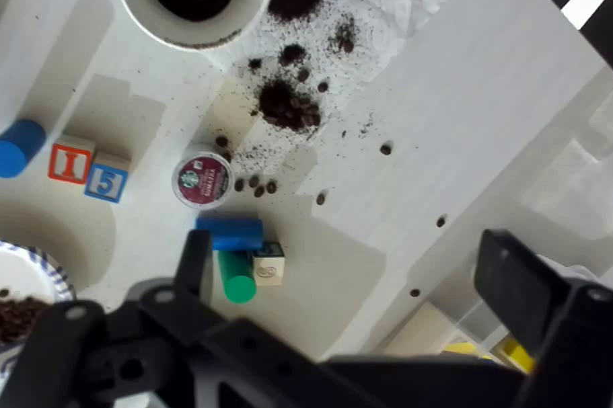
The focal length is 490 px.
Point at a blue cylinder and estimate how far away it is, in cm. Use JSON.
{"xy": [11, 150], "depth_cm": 34.7}
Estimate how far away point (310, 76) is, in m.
0.418
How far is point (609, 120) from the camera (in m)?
0.475
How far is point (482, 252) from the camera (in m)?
0.157
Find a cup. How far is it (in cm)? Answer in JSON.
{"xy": [184, 34], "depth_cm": 31.1}
